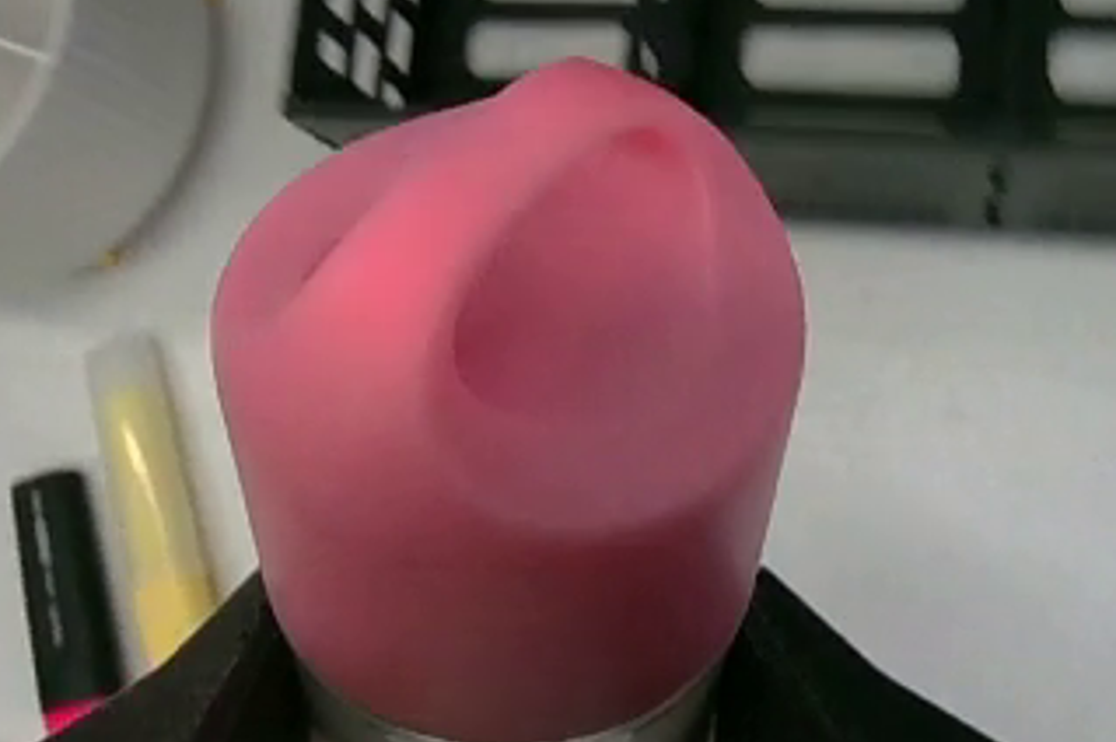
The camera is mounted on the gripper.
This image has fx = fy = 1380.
1. How broad is the pink cap? Answer in a sentence.
The pink cap is approximately 4.2 centimeters in width.
2. Please give distance of the yellow highlighter at (148, 491) from the pink cap at (516, 323). Answer in a sentence.
The pink cap at (516, 323) lies at a distance from the yellow highlighter at (148, 491) of about 33.7 centimeters.
3. Distance of the yellow highlighter from the lens? Answer in a sentence.
The estimated depth of the yellow highlighter from the camera is 41.1 centimeters.
